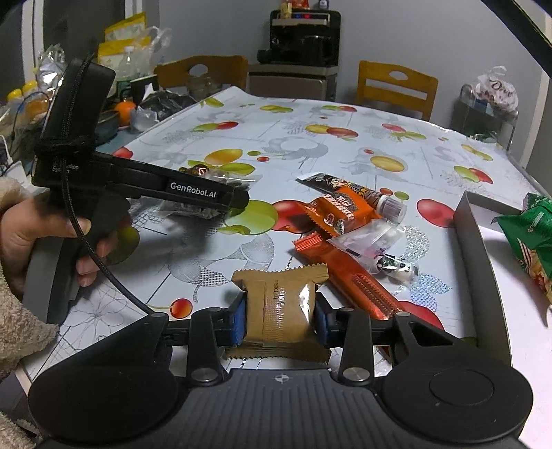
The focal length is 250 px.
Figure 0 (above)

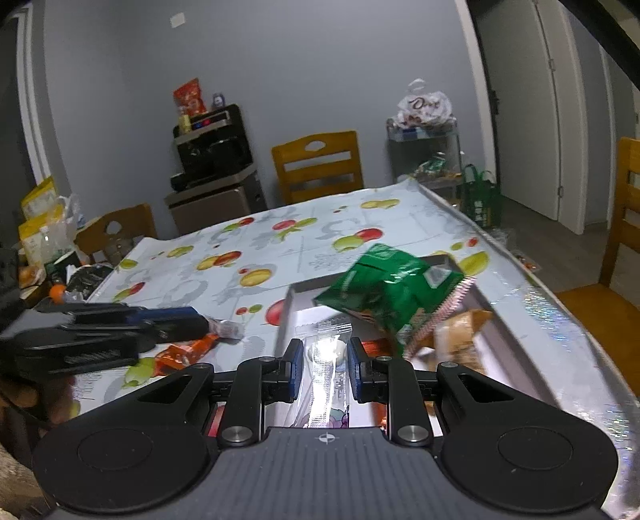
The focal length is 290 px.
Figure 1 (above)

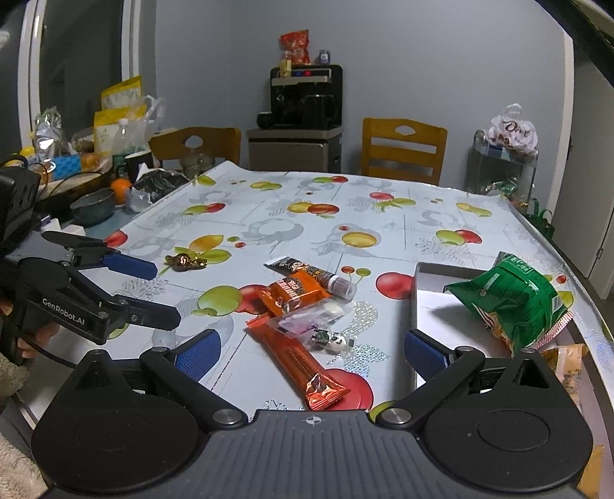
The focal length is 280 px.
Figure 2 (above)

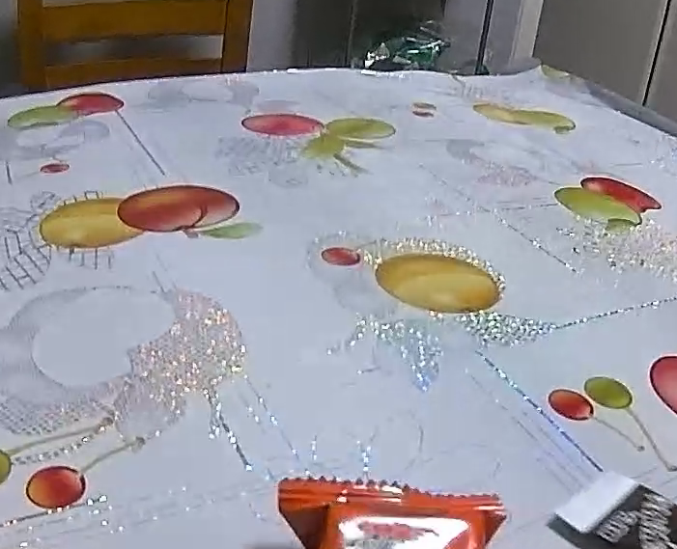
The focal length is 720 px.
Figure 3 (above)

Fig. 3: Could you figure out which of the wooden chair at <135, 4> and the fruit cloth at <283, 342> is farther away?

The wooden chair.

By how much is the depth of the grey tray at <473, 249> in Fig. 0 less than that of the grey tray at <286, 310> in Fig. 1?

0.135 meters.

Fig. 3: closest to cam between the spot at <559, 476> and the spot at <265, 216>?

The spot at <559, 476>.

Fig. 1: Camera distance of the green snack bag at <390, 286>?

0.244 meters.

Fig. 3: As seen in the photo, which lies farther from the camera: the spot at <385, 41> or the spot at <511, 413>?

The spot at <385, 41>.

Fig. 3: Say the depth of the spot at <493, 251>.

0.347 meters.

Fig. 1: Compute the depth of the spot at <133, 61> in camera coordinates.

1.188 meters.

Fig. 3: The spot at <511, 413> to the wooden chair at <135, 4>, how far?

1.160 meters.

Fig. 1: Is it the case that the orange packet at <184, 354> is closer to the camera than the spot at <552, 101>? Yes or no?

Yes.

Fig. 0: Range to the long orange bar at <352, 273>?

0.178 meters.

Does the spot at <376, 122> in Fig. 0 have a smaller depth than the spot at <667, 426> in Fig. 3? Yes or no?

No.

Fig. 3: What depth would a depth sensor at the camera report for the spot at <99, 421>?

0.214 meters.

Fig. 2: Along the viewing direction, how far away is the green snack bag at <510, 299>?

0.216 meters.

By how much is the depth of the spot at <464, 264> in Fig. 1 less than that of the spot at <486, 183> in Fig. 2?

0.937 meters.

